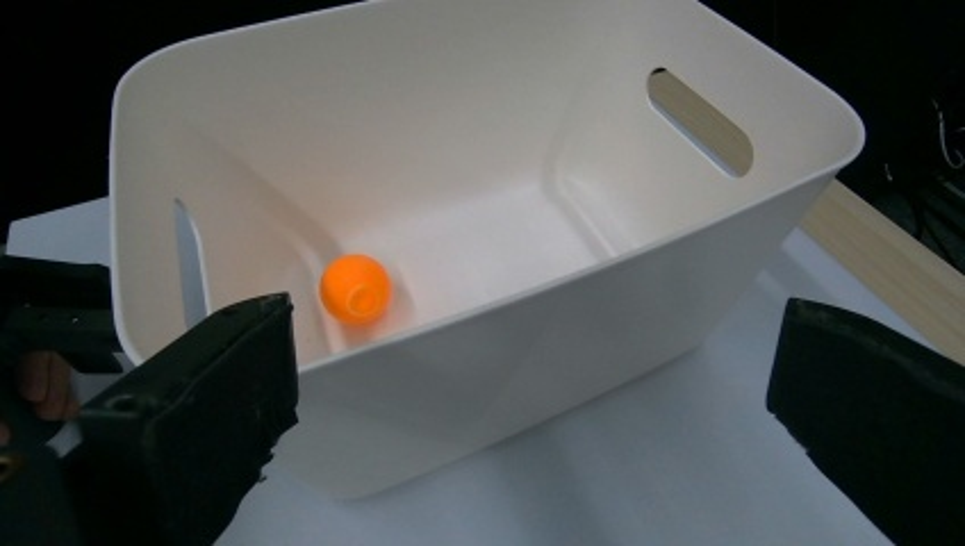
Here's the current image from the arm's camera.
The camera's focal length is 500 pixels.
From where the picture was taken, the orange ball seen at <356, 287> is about 0.286 meters away.
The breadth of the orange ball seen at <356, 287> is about 0.044 meters.
